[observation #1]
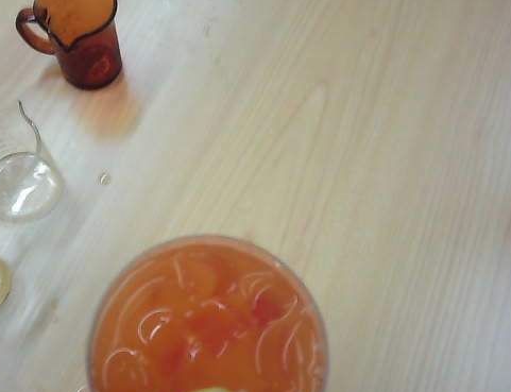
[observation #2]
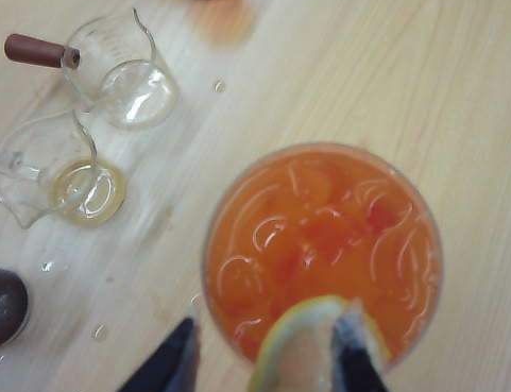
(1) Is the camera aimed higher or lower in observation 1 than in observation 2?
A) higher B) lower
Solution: A)
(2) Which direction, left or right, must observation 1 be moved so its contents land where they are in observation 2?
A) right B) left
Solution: A)
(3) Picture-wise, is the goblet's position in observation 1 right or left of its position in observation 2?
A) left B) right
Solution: A)
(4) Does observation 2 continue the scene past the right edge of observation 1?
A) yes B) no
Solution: B)
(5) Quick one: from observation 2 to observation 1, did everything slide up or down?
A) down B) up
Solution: A)
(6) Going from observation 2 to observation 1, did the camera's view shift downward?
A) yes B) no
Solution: B)
